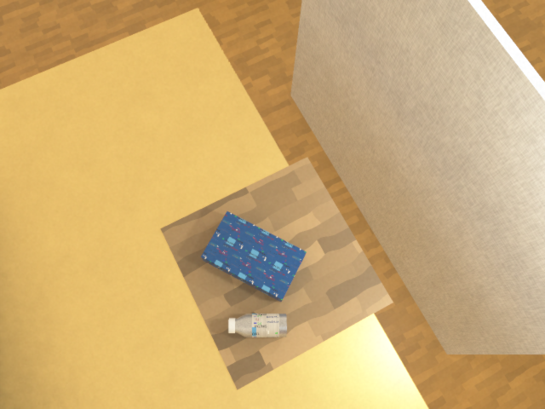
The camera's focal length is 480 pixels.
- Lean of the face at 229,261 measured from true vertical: 90 degrees
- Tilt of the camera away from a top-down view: 17 degrees
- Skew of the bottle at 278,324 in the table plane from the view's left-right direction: 0 degrees
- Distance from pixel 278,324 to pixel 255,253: 0.153 m
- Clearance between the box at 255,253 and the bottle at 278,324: 0.025 m
